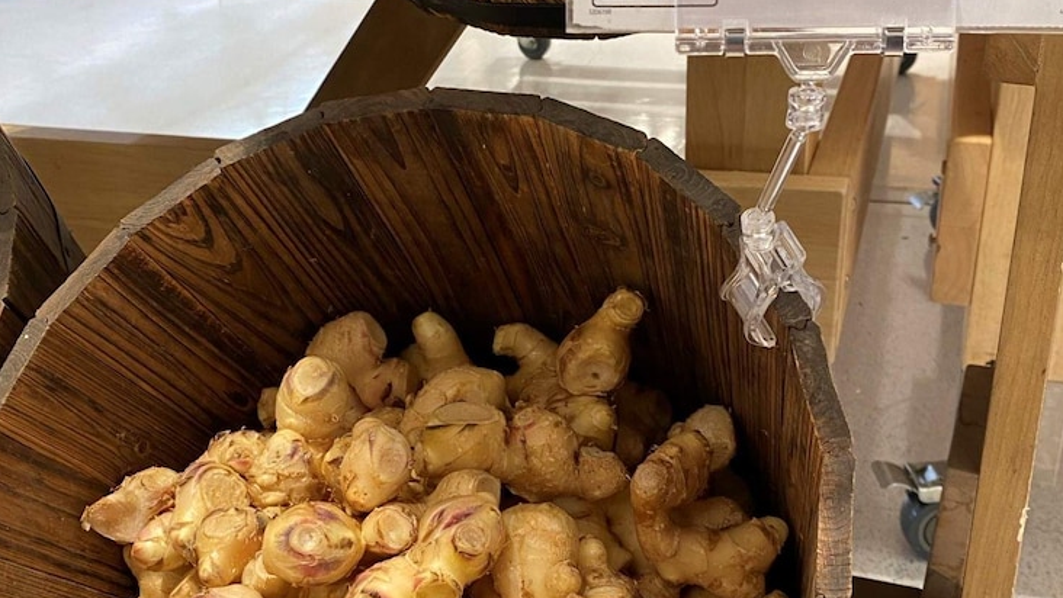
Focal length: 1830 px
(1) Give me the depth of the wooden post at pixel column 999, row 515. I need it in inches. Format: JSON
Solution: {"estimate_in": 31.5}
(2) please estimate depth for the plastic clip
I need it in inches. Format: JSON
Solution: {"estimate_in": 29.5}
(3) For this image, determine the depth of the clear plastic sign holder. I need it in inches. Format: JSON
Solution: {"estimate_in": 28.5}
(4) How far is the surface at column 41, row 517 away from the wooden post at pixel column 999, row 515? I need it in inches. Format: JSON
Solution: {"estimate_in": 16.8}
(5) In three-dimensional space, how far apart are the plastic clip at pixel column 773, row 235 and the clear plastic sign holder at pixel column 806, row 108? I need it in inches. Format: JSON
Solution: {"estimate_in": 2.2}
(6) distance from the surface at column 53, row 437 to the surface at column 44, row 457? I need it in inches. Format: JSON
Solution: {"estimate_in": 0.4}
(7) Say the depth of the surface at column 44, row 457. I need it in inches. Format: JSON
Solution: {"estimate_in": 32.5}
